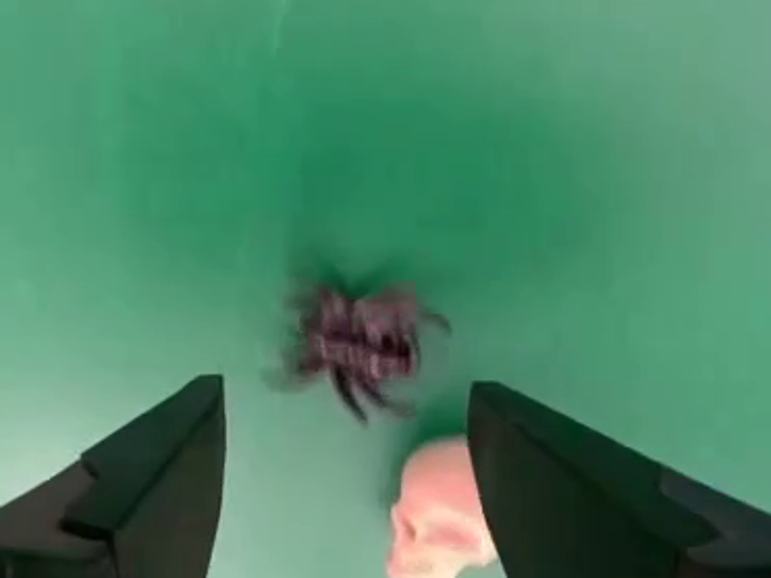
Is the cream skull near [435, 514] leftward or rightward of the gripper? right
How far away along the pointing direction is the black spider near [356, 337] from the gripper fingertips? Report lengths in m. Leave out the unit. 0.016
